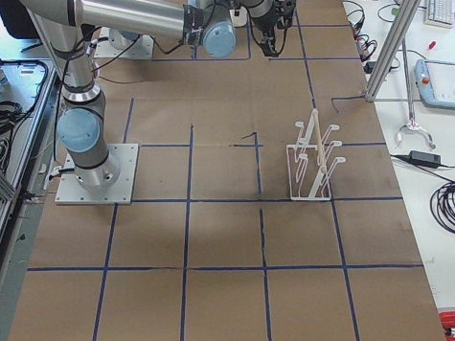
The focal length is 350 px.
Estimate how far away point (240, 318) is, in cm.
98.7
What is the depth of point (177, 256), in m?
1.081
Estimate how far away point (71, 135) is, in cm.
101.9
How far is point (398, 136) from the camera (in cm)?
140.0
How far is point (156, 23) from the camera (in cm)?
77.5
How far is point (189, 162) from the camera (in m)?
1.259
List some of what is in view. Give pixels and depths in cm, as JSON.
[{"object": "wooden rack dowel", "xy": [322, 169], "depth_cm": 103.1}, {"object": "aluminium frame post", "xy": [406, 13], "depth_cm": 110.4}, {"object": "white keyboard", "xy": [439, 12], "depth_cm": 176.8}, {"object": "teach pendant", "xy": [444, 84], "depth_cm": 151.9}, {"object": "white wire cup rack", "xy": [309, 171], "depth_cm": 122.3}, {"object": "black power adapter", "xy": [428, 159], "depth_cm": 133.2}]
